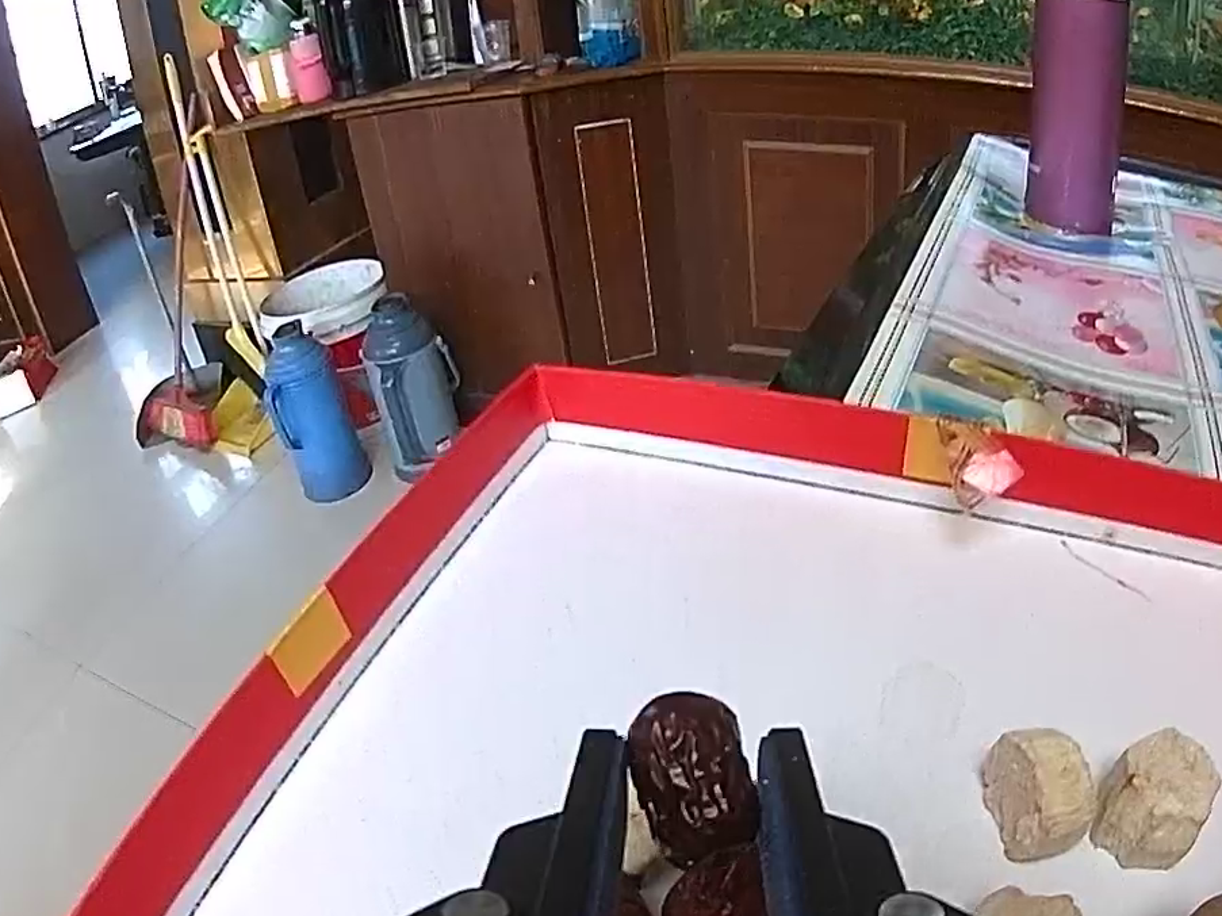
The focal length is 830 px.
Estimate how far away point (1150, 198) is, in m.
0.523
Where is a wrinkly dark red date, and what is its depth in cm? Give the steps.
Position in the image: (682, 740)
Opposite edges: (669, 694), (711, 853)
Size in pixels = sqrt((711 - 669)^2 + (853 - 694)^2) = 164 px
Physical size: about 2.5 cm
Distance from the camera = focal length * physical size / size in pixels = 830 * 2.5 / 164 = 12.7 cm
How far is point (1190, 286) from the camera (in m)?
0.403
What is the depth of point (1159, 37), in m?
0.993
